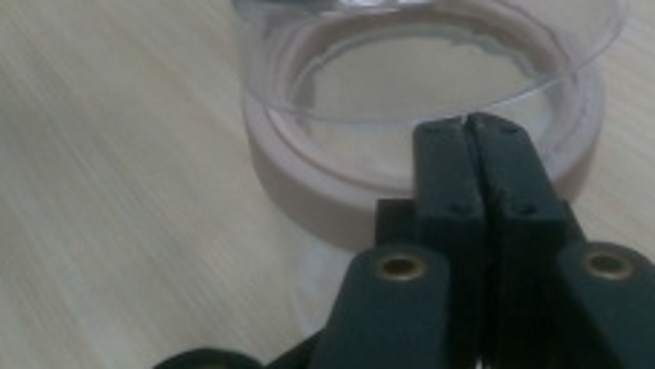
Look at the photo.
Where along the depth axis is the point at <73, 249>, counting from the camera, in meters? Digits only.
0.228
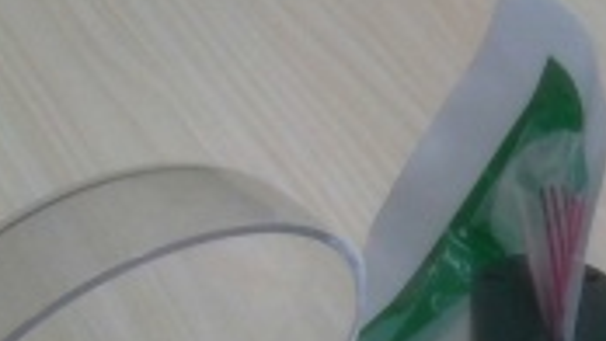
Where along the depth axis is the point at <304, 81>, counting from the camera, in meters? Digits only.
0.357
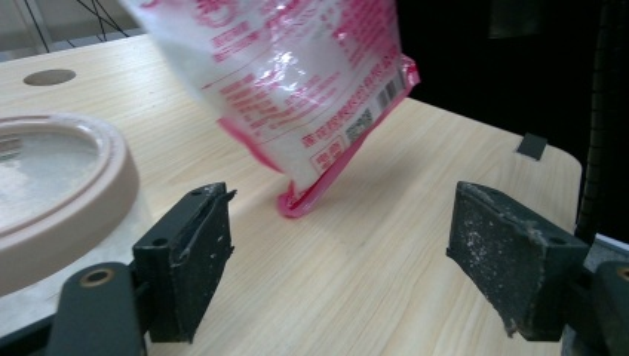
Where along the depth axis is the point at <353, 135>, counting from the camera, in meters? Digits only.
0.205
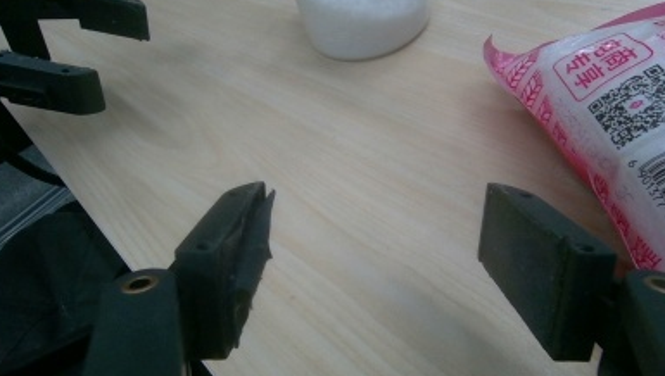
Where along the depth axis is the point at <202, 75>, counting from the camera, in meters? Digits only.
0.258
